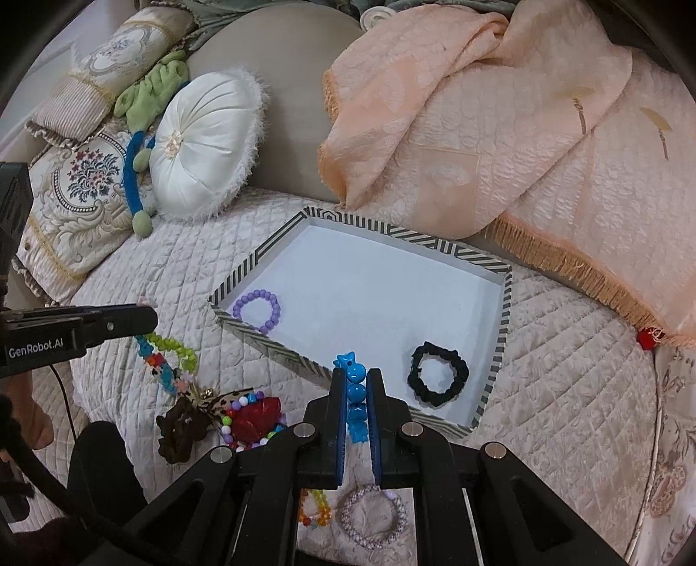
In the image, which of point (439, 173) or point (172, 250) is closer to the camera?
point (439, 173)

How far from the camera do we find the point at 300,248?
40.3 cm

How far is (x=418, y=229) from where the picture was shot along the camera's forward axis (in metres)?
0.40

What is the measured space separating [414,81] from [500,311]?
13.43 inches

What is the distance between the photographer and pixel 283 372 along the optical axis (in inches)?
10.99

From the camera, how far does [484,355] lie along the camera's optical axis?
270 millimetres

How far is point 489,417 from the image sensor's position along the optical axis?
229 mm

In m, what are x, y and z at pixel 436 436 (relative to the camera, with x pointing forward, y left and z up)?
(0.071, -0.026, -0.038)

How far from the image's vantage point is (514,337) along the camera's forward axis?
0.28 metres

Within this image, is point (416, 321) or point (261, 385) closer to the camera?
point (261, 385)

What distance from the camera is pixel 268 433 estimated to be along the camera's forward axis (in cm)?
21.4

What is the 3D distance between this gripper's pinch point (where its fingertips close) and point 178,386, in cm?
13.8

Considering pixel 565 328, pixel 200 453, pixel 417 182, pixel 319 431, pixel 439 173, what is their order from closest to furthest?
pixel 319 431 → pixel 200 453 → pixel 565 328 → pixel 439 173 → pixel 417 182

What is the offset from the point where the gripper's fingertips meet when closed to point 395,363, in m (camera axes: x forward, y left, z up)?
(0.146, -0.046, -0.020)

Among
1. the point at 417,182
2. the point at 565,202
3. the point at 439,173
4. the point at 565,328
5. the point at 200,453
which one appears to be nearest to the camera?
the point at 200,453

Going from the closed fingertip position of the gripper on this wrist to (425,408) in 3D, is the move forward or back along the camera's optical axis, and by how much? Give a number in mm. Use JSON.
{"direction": "forward", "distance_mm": 112}

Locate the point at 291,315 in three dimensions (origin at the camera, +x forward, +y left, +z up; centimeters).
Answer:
(32.3, 7.2, -0.7)

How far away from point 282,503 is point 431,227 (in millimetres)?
404

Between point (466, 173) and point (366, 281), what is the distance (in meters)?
0.21

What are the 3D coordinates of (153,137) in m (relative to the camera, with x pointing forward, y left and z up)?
(0.495, 0.567, 0.494)

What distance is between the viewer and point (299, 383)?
0.27m

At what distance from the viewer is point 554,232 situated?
0.28m

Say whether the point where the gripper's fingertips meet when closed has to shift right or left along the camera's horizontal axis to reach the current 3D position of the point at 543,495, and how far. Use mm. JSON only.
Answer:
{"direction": "right", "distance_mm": 48}

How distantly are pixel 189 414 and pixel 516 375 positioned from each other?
358mm

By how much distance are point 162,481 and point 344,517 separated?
199 millimetres

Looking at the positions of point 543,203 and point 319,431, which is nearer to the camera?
point 319,431

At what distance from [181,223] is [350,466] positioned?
601mm
